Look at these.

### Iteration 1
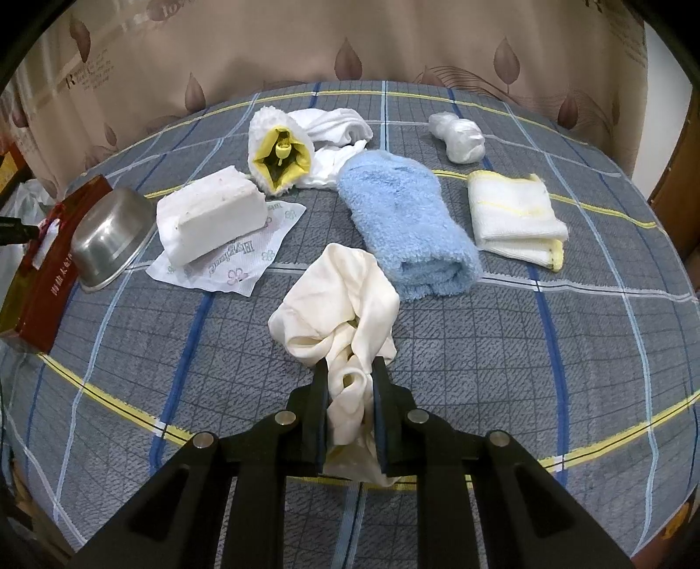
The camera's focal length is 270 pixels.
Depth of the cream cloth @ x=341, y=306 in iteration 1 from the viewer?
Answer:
110 mm
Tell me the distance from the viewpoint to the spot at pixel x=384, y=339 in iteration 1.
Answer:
111 mm

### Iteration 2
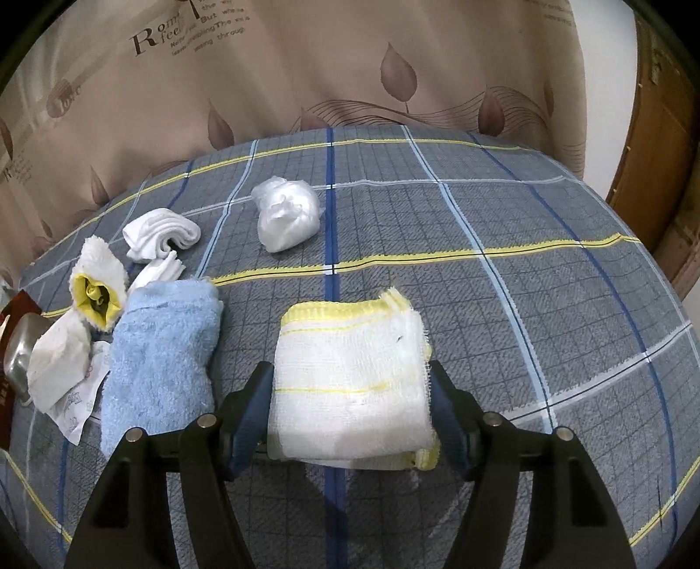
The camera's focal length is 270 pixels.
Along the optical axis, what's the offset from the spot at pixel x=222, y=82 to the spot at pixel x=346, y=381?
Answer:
-152 mm
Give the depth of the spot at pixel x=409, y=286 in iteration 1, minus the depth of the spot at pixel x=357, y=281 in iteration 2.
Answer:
-26 mm

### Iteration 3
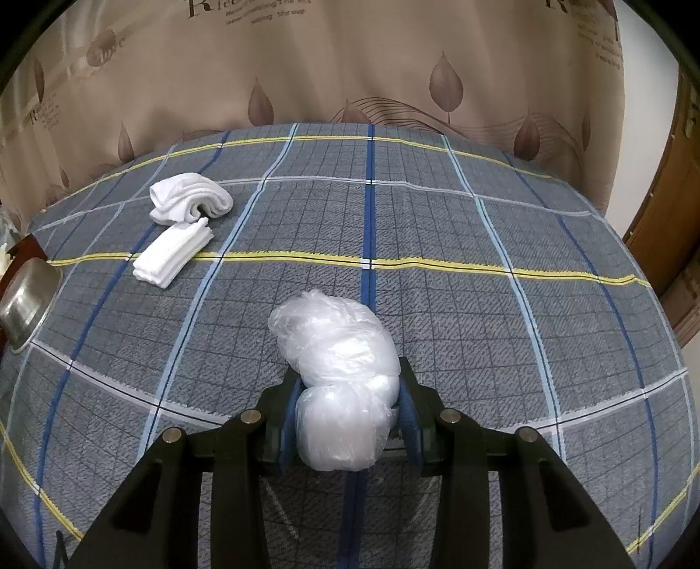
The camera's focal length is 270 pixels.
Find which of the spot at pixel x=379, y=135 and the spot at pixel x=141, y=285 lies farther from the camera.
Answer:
The spot at pixel x=379, y=135
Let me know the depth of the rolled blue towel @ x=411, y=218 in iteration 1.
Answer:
133 mm
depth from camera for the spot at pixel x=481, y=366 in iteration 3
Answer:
124 mm

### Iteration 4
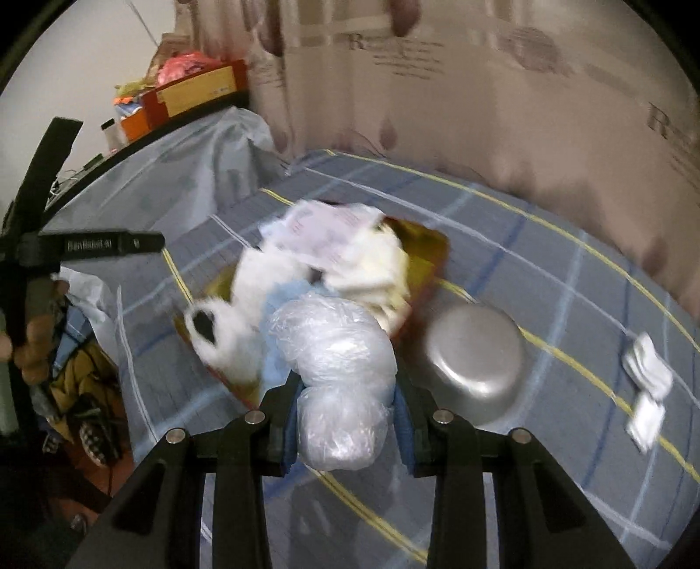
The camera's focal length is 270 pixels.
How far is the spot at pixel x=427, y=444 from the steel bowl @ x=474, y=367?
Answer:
128 mm
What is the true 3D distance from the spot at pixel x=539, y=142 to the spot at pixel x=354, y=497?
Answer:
496 mm
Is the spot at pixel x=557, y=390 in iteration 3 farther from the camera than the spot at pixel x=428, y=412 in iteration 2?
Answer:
Yes

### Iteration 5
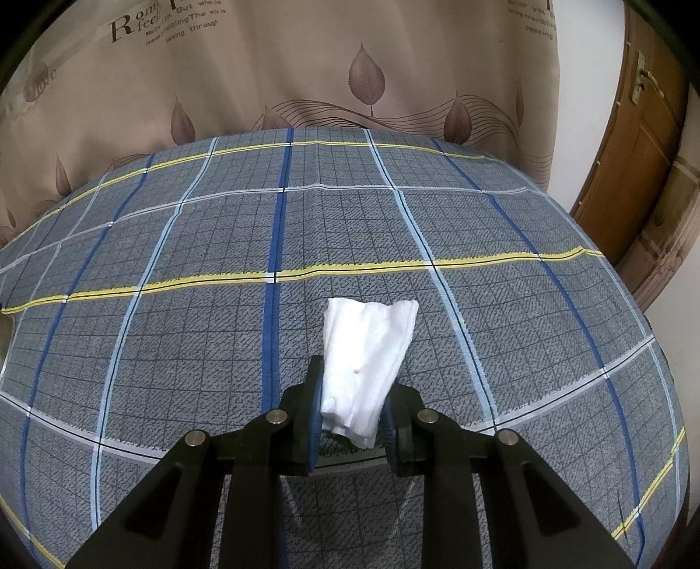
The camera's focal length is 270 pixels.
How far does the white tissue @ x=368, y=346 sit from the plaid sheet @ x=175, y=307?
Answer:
122 mm
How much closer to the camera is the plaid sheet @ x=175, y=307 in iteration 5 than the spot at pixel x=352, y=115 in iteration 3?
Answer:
182 mm
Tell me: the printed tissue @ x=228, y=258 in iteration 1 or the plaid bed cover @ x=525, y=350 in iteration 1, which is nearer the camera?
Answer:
The plaid bed cover
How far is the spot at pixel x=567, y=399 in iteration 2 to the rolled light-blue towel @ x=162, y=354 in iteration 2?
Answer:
204 mm
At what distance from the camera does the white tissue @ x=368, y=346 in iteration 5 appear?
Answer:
110 mm
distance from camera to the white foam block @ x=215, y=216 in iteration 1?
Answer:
140 mm
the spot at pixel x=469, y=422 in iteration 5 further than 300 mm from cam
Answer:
No
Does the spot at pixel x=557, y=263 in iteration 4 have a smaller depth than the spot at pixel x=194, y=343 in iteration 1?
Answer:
No
